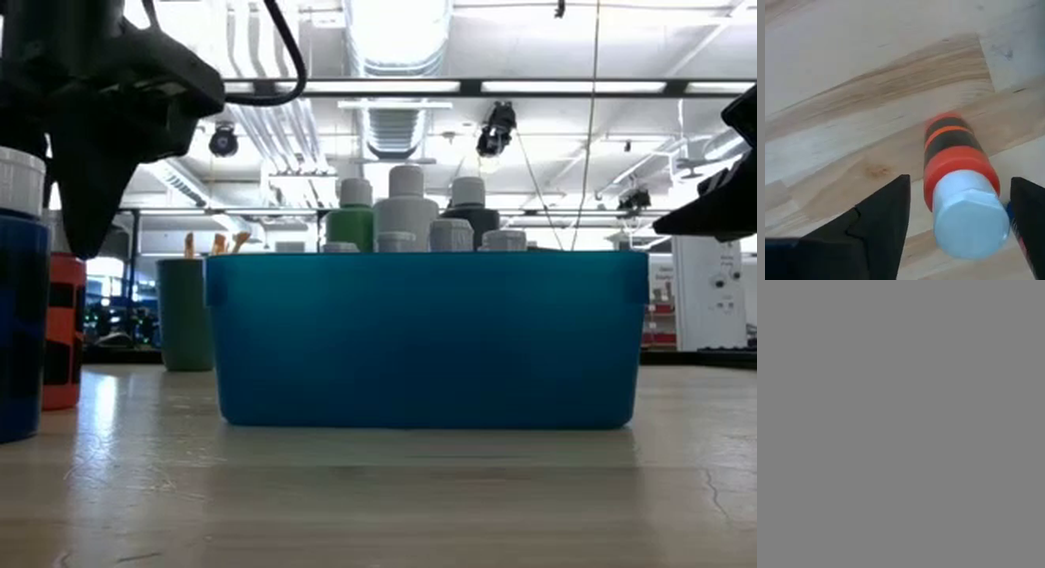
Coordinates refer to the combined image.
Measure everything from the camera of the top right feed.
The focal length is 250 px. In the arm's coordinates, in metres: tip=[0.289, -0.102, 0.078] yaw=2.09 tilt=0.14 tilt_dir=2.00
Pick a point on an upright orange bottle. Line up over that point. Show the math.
Upright orange bottle: at (955, 175)
Spot straight below the gripper: (961, 186)
Error right in the picture: about -0.004 m
Error up in the picture: about 0.009 m
Picture right, in the arm's axes = (cos(yaw), sin(yaw)) = (cos(2.09), sin(2.09)) = (-0.496, 0.868)
Picture up, in the arm's axes = (-sin(yaw), cos(yaw)) = (-0.868, -0.496)
Move = error right * picture right + error up * picture up = -0.004 * (-0.496, 0.868) + 0.009 * (-0.868, -0.496) = (-0.006, -0.008) m
Goal = tip + move = (0.289, -0.102) + (-0.006, -0.008) = (0.283, -0.110) m
Distance to move = sqrt((-0.006)^2 + (-0.008)^2) = 0.010 m
Lined up before the move (within 0.02 m)? 0.010 < 0.02, so yes
